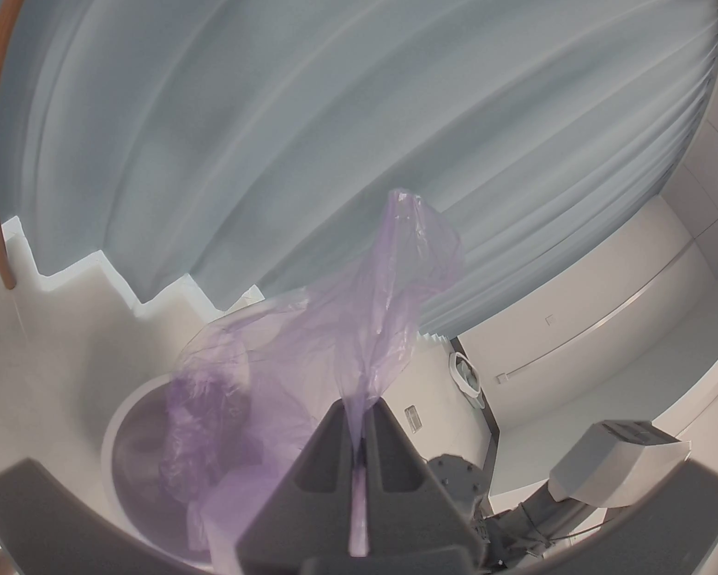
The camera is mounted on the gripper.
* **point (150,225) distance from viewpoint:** 11 in
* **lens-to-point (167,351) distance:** 16 in
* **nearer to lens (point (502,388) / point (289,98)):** Point (289,98)
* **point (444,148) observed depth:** 16 in
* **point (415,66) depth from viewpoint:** 9 in
